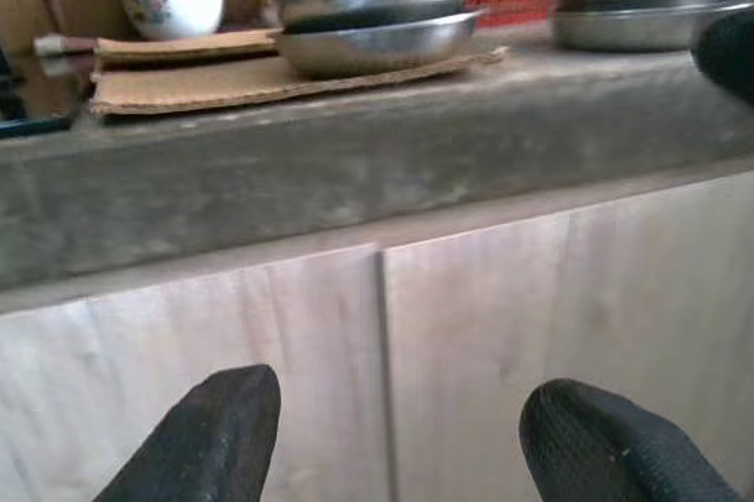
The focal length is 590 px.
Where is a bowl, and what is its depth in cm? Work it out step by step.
Position in the image: (396, 47)
Opposite edges: (286, 57), (468, 38)
Span in pixels = sqrt((468 - 286)^2 + (57 - 38)^2) = 183 px
Real span: about 13.3 cm
Distance = focal length * real span / span in pixels = 590 * 13.3 / 183 = 42.9 cm
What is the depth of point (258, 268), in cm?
40.7
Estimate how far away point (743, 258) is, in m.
0.596
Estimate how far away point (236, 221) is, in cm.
38.4
